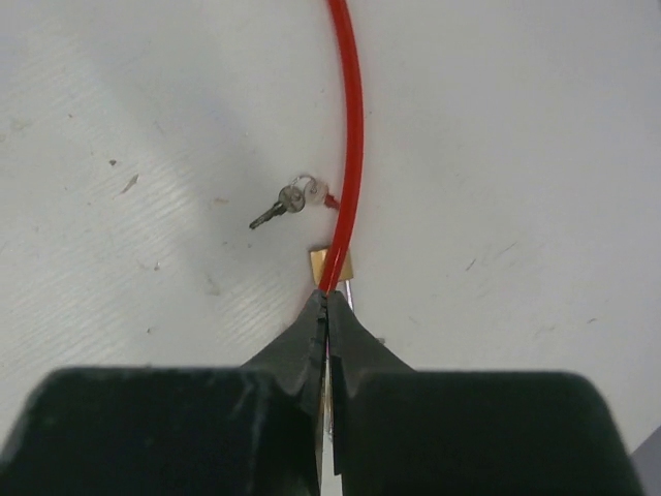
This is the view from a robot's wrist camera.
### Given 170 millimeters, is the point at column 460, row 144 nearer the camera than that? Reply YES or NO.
NO

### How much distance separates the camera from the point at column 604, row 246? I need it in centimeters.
37.5 centimeters

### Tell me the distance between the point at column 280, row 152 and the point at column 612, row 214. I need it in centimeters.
31.6 centimeters

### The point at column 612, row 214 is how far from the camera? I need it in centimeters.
37.4 centimeters

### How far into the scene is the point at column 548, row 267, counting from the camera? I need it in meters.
0.360 meters

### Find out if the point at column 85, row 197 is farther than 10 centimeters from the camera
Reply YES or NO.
YES

